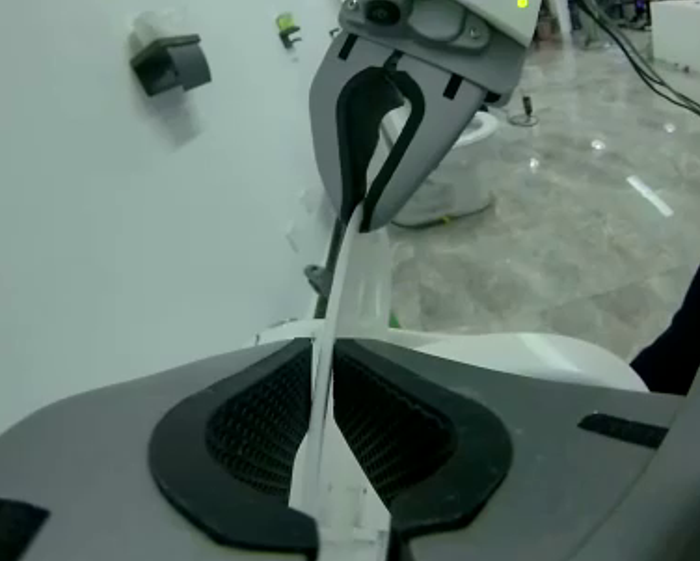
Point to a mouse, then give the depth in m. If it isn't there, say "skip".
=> skip
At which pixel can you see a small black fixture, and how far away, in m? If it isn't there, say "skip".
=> (172, 64), 0.41 meters
